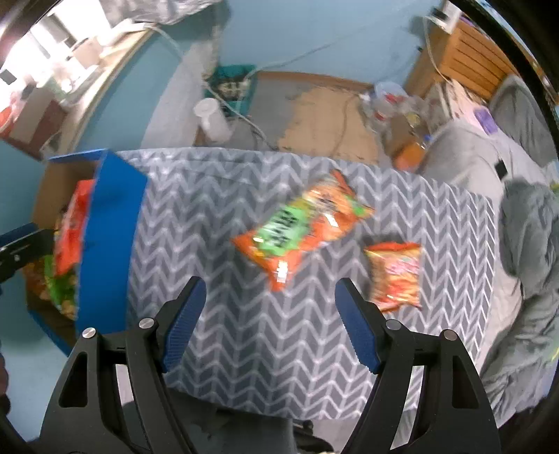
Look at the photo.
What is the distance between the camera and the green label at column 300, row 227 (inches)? It's 9.0 in away.
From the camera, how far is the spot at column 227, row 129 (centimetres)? Somewhere near 103.2 cm.
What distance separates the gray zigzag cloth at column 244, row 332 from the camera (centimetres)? It's 23.8 cm away.
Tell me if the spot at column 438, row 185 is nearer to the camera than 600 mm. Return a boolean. True
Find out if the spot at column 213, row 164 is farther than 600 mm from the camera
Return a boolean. False
